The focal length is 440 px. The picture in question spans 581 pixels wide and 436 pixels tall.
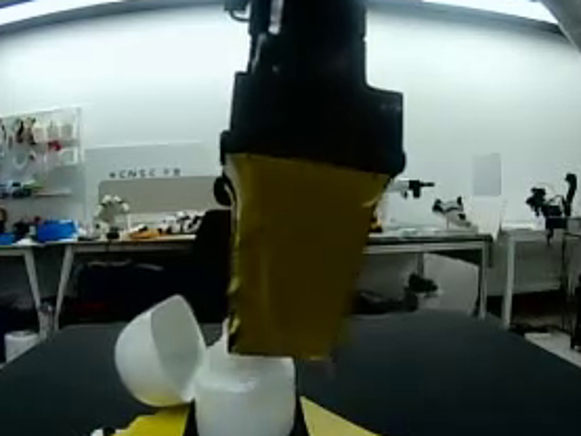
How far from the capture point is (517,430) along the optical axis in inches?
12.43

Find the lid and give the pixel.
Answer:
(164, 349)

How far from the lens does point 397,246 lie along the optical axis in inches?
91.19

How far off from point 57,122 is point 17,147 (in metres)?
0.397

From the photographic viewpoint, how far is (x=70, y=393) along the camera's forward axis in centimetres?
40.2

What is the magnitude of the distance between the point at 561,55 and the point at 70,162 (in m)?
4.305

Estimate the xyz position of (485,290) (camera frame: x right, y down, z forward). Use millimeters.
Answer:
(1136, 406, 2370)

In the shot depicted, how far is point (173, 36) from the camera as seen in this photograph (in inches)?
122.47

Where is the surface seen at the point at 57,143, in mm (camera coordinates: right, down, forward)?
(-1742, -581, 2982)

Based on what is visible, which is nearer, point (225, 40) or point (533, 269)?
point (225, 40)

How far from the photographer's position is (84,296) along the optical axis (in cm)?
257.3

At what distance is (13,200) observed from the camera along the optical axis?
116.27 inches

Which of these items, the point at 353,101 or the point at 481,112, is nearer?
the point at 353,101

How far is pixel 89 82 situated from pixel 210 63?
0.954m

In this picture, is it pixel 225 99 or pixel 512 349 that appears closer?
pixel 512 349

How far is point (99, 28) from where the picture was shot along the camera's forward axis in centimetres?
305.8

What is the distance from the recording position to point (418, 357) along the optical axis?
20.38 inches

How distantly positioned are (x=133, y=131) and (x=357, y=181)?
10.732 feet
